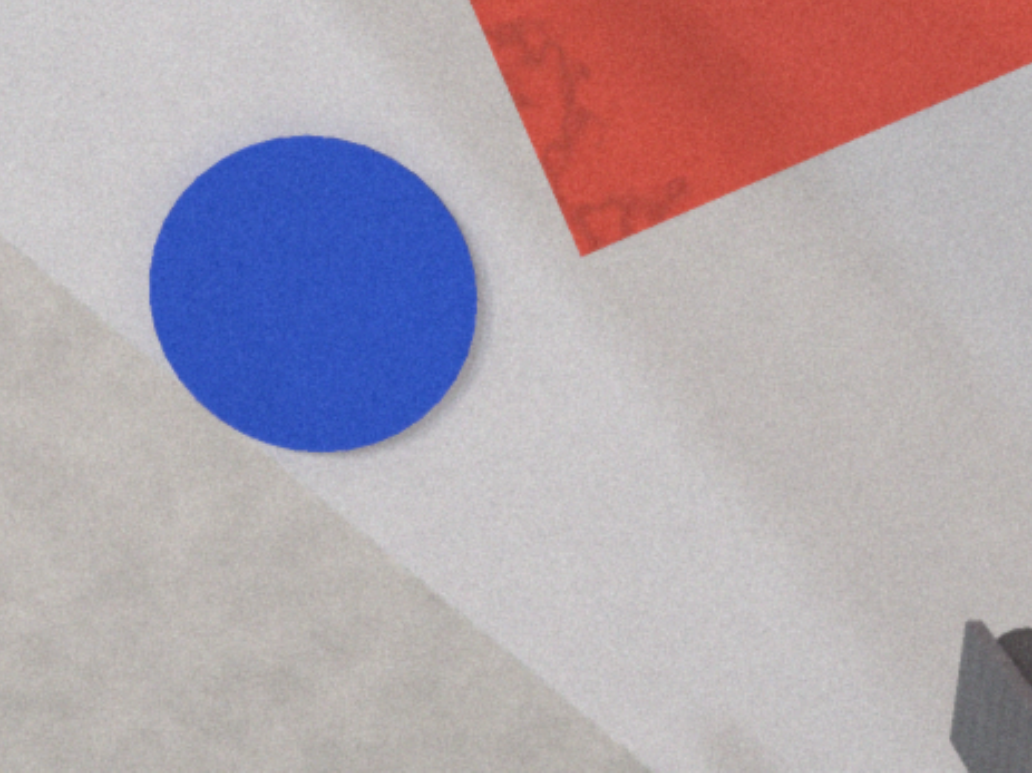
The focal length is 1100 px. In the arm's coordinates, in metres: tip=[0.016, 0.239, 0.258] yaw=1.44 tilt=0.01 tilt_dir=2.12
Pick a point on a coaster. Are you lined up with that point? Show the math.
Coaster: pixel (313, 292)
Where the gripper would land: (467, 225)
Gap right in the image ≈ -0.045 m
Gap up in the image ≈ -0.019 m
Image right, in the arm's axes = (cos(yaw), sin(yaw)) = (cos(1.44), sin(1.44)) = (0.130, 0.991)
Image up, in the arm's axes = (-sin(yaw), cos(yaw)) = (-0.991, 0.130)
Move = gap right * image right + gap up * image up = -0.045 * (0.130, 0.991) + (-0.019) * (-0.991, 0.130) = (0.013, -0.047) m
Target = tip + move = (0.016, 0.239) + (0.013, -0.047) = (0.029, 0.192) m
Distance to move = sqrt(0.013^2 + (-0.047)^2) = 0.049 m
Lined up (within 0.02 m)? 0.049 >= 0.02, so no
